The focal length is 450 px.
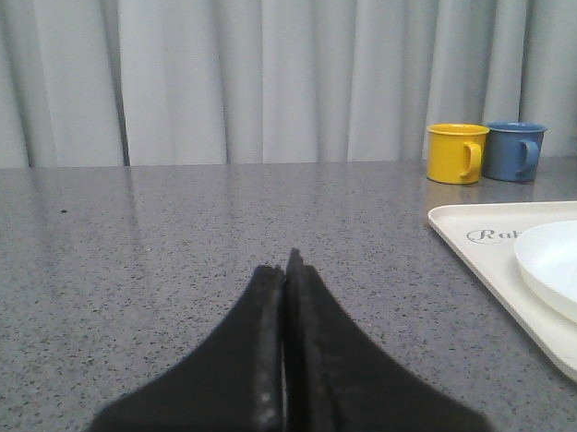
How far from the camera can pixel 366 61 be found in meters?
0.66

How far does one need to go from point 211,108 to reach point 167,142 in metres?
0.09

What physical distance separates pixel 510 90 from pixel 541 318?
0.50m

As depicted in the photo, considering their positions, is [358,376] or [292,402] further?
[292,402]

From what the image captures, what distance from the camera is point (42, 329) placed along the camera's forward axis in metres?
0.30

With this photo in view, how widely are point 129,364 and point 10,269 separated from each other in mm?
189

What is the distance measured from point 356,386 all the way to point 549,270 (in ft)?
1.12

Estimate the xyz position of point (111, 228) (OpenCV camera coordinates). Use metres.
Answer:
(-0.181, 0.013, 0.465)

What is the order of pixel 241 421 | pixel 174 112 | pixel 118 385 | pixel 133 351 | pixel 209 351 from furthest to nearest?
pixel 174 112, pixel 133 351, pixel 118 385, pixel 209 351, pixel 241 421

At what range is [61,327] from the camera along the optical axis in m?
0.30

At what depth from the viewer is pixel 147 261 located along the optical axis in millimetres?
391

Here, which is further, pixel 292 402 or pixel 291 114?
pixel 291 114

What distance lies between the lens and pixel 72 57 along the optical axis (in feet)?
2.10

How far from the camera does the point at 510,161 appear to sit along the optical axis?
584mm

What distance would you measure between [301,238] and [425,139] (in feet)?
1.26

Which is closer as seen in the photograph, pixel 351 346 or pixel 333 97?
pixel 351 346

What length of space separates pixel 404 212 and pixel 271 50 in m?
0.32

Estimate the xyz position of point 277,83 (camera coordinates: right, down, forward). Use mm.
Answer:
(-17, -198, 670)

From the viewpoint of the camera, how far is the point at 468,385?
9.60 inches

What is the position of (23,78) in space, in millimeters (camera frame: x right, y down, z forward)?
(-391, -202, 664)

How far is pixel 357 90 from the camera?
675 millimetres

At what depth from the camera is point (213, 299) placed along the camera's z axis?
1.076 feet

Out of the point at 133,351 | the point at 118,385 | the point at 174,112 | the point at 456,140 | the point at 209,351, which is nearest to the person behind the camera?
the point at 209,351
